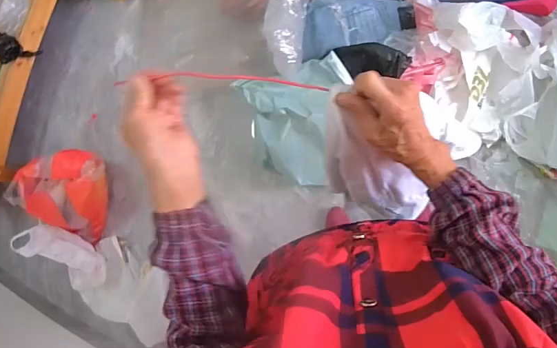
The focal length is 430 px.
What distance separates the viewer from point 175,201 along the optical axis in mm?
377

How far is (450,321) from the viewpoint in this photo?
280 millimetres

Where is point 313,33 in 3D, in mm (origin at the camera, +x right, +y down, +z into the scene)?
(96, -397, 1159)

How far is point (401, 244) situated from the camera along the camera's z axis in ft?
1.423

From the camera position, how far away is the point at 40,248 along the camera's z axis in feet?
4.030

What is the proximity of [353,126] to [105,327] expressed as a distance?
140.5cm

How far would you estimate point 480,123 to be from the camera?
1.099 m

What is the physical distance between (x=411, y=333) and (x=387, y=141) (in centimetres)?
19.4

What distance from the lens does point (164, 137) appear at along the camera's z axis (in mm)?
372

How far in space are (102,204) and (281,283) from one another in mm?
1094

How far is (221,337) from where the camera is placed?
1.231 feet

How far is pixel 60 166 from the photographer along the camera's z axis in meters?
1.274

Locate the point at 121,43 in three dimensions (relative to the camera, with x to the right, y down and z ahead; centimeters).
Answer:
(-59.2, -48.3, 146.6)

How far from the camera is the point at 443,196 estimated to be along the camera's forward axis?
16.04 inches

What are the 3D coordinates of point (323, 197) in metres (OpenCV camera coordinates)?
(0.137, 0.073, 1.306)
